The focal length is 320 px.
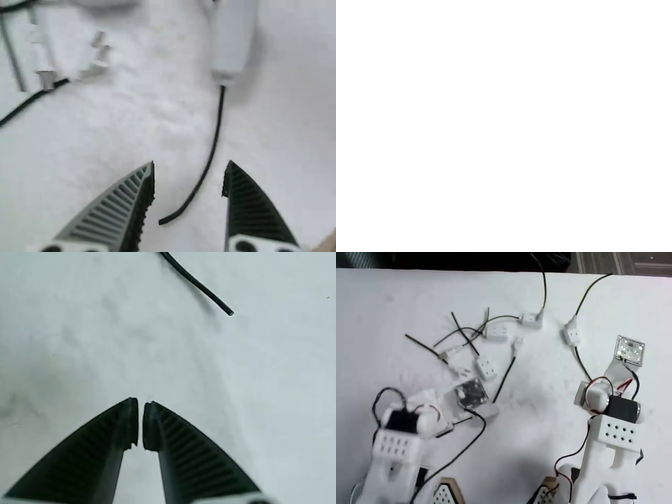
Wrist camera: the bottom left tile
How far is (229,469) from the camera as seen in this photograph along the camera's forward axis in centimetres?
9.6

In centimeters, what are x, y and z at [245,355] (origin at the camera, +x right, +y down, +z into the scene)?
(5.0, -1.5, 21.2)

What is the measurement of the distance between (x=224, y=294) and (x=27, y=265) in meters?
0.134

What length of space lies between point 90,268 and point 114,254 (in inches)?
0.74

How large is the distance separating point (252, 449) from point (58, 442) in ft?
0.431

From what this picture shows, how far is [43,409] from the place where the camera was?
0.722 feet

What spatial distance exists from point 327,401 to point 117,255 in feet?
0.545

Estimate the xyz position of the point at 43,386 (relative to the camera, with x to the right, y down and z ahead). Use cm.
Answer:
(-8.6, 0.6, 21.9)

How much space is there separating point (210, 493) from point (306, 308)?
163 mm

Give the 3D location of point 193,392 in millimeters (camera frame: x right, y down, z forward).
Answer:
(17, 9, 215)

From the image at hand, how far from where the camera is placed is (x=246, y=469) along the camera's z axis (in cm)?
21.7

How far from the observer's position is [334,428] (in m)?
0.214

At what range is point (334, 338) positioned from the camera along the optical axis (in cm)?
21.0

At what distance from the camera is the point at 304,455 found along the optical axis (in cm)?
21.6

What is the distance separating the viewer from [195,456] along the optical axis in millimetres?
102

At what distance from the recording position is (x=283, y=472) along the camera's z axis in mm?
217

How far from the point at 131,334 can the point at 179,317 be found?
3.4cm

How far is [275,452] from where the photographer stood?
0.216 m
